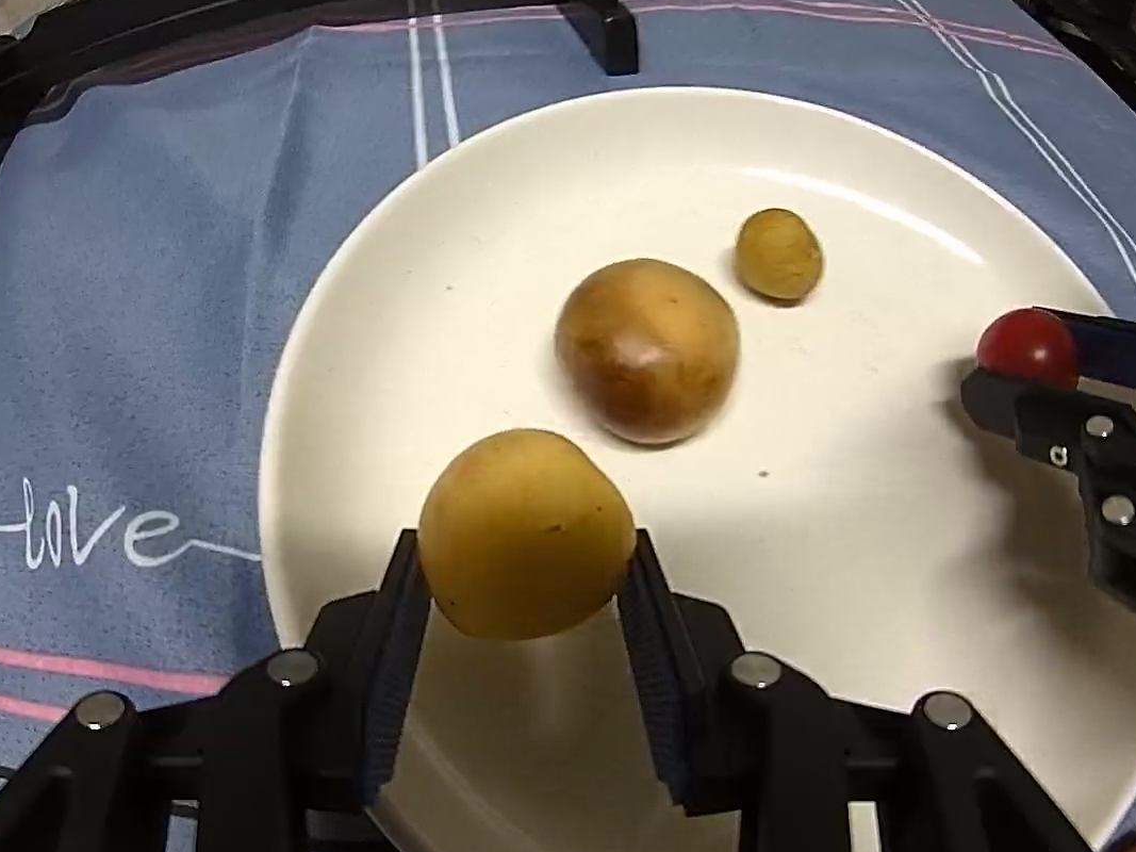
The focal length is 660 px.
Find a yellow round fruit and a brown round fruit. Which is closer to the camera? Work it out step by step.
Yellow round fruit: at (527, 533), depth ≈ 9.8 cm
Brown round fruit: at (643, 348), depth ≈ 14.3 cm
Depths: 9.8 < 14.3
Closer to the camera: yellow round fruit
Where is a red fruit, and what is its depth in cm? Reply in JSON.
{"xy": [1026, 344], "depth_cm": 13.7}
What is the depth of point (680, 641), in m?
0.083
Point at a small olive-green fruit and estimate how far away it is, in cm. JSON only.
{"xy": [779, 257], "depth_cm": 17.3}
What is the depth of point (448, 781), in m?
0.104
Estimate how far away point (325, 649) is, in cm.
8.4
